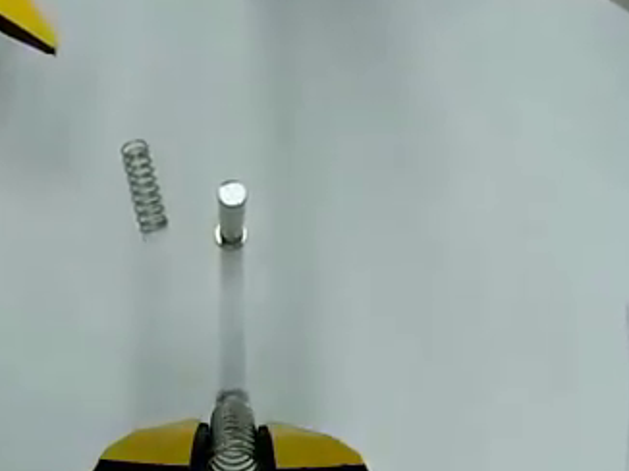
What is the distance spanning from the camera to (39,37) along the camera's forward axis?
0.435 feet

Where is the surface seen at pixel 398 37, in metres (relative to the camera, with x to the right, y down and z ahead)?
(0.072, -0.152, 0.290)

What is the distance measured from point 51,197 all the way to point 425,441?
254 millimetres

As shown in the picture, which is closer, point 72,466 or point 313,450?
point 313,450

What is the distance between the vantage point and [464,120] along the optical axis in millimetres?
276

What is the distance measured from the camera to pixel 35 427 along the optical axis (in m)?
0.16

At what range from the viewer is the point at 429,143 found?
0.859ft

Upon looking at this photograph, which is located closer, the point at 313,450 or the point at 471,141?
the point at 313,450

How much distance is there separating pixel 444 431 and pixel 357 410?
0.186 ft

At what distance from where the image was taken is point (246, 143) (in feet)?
0.77

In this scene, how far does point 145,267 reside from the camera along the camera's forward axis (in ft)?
0.65

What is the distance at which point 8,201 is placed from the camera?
0.19 metres

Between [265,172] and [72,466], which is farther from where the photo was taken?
[265,172]

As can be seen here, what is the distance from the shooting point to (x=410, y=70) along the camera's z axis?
0.28 m

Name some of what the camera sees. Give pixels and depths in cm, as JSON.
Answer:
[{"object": "loose spring", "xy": [145, 186], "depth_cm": 21.2}]

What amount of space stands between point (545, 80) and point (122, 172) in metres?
0.36

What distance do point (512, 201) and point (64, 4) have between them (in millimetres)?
369

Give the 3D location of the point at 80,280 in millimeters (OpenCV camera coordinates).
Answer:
(-122, 24, 189)
